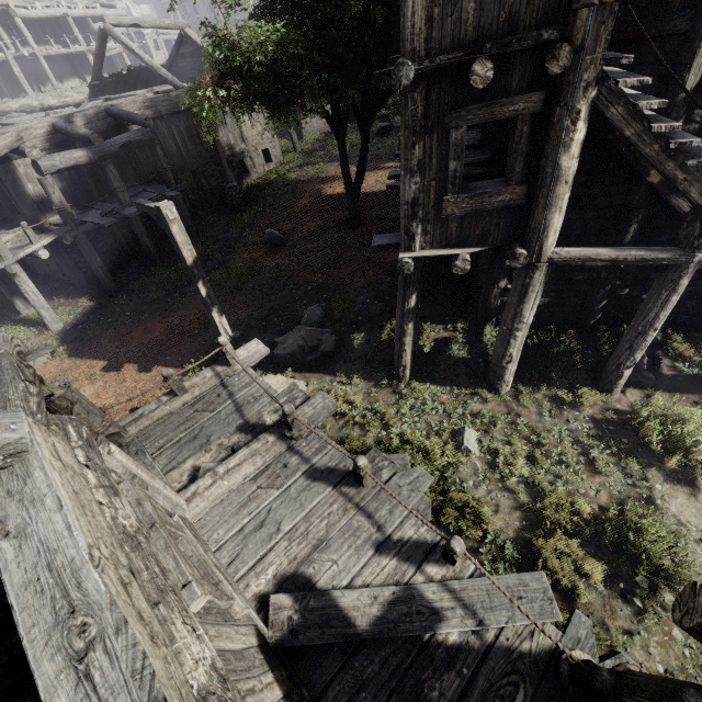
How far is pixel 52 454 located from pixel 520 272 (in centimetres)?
700

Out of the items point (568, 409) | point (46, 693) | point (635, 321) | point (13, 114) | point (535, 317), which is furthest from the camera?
point (13, 114)

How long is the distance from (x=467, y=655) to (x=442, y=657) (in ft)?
0.91

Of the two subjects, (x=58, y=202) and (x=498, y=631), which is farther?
(x=58, y=202)

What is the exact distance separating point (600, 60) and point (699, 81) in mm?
3340

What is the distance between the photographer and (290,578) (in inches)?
177

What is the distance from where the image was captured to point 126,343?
1223cm

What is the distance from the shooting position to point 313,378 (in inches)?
377

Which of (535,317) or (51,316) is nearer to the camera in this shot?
(535,317)

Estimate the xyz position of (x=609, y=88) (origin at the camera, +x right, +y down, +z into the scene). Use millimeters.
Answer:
(3458, -3517, 4699)

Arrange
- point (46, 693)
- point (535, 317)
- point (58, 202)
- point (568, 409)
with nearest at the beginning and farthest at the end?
point (46, 693) → point (568, 409) → point (535, 317) → point (58, 202)

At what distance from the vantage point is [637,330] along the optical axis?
22.4 ft

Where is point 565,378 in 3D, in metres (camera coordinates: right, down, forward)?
(5.12, 0.67, 8.38)

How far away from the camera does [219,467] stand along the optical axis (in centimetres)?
557

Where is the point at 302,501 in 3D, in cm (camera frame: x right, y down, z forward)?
(-72, 223, 520)

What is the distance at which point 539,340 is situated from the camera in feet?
29.8

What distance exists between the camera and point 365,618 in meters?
4.05

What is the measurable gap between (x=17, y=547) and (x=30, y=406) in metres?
1.31

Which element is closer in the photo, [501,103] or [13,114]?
[501,103]

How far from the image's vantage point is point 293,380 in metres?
9.31

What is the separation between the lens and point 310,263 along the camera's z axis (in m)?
14.1

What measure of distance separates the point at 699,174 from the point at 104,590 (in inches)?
320

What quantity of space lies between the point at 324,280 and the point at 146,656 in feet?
39.6
